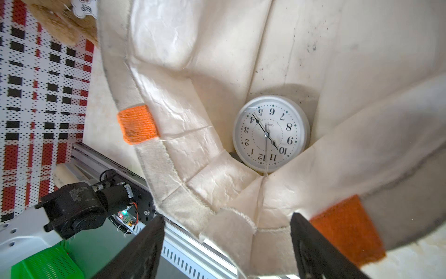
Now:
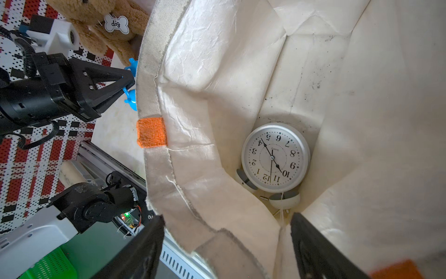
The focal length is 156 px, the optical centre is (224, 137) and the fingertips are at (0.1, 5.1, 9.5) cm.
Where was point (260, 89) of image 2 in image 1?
[249, 59]
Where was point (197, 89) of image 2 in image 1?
[177, 67]
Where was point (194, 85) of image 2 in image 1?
[172, 62]
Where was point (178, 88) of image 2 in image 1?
[156, 69]
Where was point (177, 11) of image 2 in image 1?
out of view
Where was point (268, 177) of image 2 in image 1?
[264, 157]
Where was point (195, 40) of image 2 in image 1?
[161, 2]
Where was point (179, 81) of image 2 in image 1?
[155, 61]
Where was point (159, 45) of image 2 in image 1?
[120, 16]
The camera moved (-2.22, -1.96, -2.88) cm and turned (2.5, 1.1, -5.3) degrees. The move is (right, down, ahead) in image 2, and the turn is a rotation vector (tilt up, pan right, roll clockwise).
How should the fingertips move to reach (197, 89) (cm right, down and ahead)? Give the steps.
Same point in image 1: (177, 67)
Lens distortion: small, but non-square pixels can throw off triangulation
Estimated depth ≈ 24.3 cm
Right of the camera ≈ -4.2 cm
Down from the camera ≈ -7.0 cm
From the fingertips = (right, down, depth) − fingertips = (-4.2, -7.0, 24.3) − (0.1, 5.1, 9.5) = (-4.3, -12.1, 14.8) cm
Is that point where the fingertips would close? no
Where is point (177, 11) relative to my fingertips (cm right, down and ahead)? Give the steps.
Same point in image 1: out of view, so can't triangulate
Estimated depth ≈ 16.7 cm
Right of the camera ≈ -5.0 cm
Down from the camera ≈ -12.6 cm
From the fingertips = (right, down, depth) − fingertips = (-5.0, -12.6, 16.7) − (0.1, 5.1, 9.5) = (-5.1, -17.7, 7.2) cm
Is that point where the fingertips would close? no
